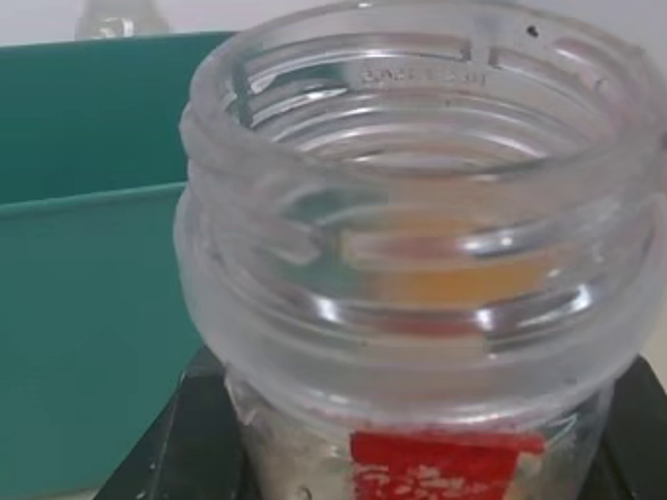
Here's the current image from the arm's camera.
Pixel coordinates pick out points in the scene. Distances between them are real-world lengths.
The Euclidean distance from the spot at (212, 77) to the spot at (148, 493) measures 1.4 inches.
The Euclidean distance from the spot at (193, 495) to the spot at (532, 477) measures 1.1 inches.
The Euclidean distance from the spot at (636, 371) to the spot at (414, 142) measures 1.2 inches.
